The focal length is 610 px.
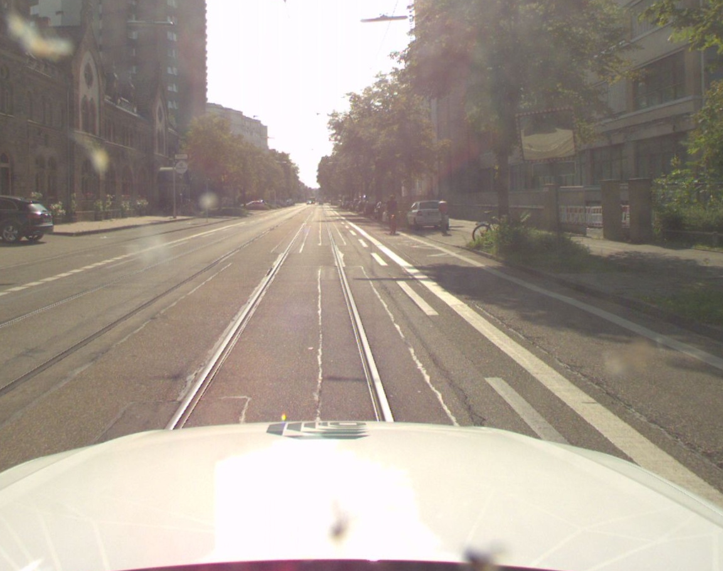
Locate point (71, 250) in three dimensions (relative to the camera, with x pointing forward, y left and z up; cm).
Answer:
(1953, 968, 114)

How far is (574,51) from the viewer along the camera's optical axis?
1742cm

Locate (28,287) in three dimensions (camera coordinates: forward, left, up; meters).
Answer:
(10.90, 6.17, -0.06)

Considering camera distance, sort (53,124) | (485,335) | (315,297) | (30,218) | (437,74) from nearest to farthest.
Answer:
1. (485,335)
2. (315,297)
3. (437,74)
4. (30,218)
5. (53,124)

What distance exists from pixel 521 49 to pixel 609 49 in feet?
11.6

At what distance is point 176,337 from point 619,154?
126 ft

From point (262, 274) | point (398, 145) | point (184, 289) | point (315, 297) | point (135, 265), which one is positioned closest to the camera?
point (315, 297)

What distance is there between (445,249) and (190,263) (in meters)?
7.71

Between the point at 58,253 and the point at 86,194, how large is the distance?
19701mm

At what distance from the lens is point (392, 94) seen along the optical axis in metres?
43.9

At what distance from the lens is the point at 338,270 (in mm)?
13115

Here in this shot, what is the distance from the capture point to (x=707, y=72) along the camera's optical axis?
6.77 m

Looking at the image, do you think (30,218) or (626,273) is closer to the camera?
(626,273)

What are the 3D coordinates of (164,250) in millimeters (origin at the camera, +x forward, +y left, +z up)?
(18943, 6312, 1110)

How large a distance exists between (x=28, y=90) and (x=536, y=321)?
97.0 feet

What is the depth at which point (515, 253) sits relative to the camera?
1562cm

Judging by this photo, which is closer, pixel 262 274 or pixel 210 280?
pixel 210 280

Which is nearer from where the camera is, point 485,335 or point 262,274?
point 485,335

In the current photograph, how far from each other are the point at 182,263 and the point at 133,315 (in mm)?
6797

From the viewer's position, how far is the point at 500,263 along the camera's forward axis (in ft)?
49.6

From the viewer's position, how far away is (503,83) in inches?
650

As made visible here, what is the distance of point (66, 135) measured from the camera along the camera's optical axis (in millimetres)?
32860

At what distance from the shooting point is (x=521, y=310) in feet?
28.1
